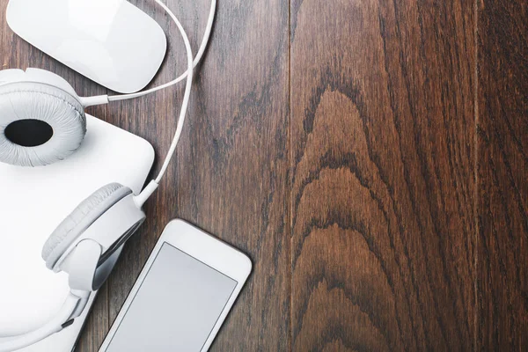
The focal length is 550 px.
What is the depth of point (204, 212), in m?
0.399
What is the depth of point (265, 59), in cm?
39.6
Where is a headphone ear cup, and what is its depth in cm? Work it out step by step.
Pixel: (81, 221)
Endpoints: (42, 258), (120, 184)
Size in the image = sqrt((120 - 42)^2 + (258 - 184)^2) = 108 px
True size ≈ 6.3 cm
Distance from the camera = focal length * true size / size in the image = 550 * 6.3 / 108 = 32.1 cm
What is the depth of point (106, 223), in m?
0.323
